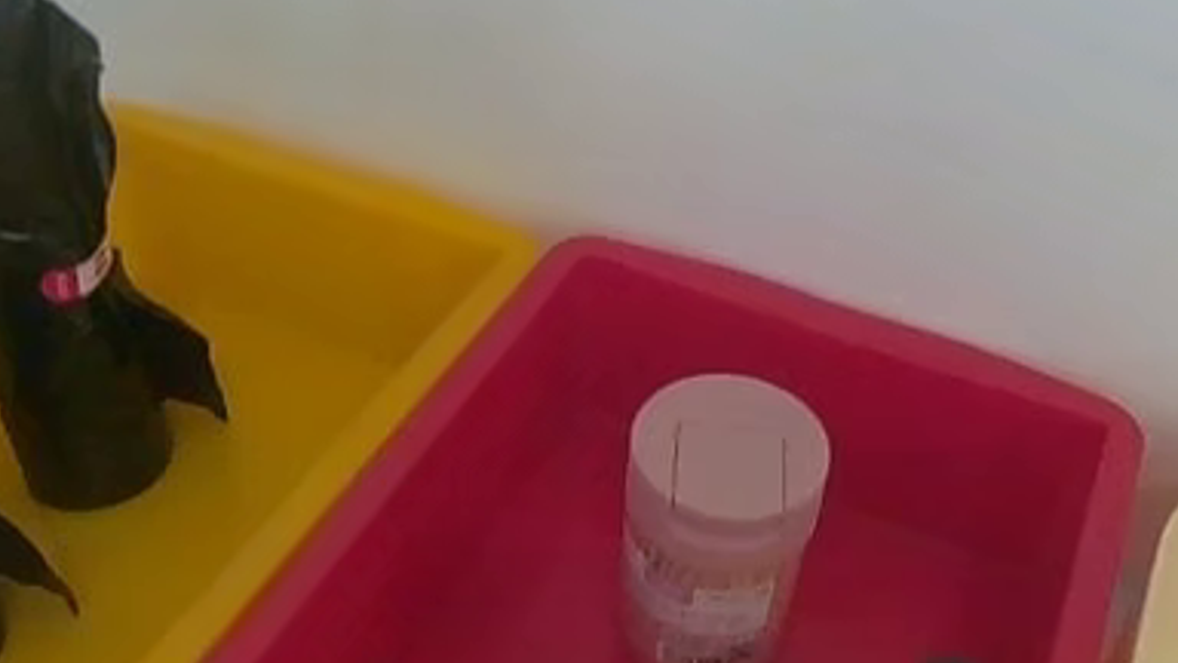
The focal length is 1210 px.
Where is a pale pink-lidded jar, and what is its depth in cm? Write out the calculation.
Pixel: (725, 449)
Opposite edges: (627, 522), (803, 545)
Apparent span = √((803 − 627)² + (545 − 522)²) = 177 px
Real span ≈ 4.4 cm
Depth = focal length × real span ÷ apparent span = 1210 × 4.4 ÷ 177 = 30.1 cm
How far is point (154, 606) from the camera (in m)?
0.36
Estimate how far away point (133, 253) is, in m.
0.44
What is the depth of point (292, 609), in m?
0.27
